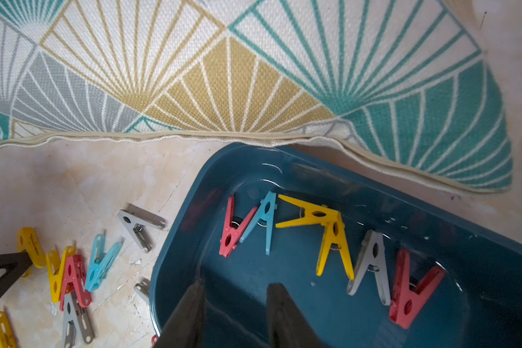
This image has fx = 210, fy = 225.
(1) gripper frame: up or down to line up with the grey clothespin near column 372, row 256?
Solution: Down.
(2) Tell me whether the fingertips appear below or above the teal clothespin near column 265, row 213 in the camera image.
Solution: Below.
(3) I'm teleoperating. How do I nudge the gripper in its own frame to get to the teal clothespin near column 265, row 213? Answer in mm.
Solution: Right by 30 mm, down by 29 mm, forward by 109 mm.
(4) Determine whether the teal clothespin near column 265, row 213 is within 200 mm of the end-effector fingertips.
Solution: Yes.
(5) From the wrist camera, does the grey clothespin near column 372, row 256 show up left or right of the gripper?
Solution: Right.
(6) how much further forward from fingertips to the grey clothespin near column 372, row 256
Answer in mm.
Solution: About 74 mm.
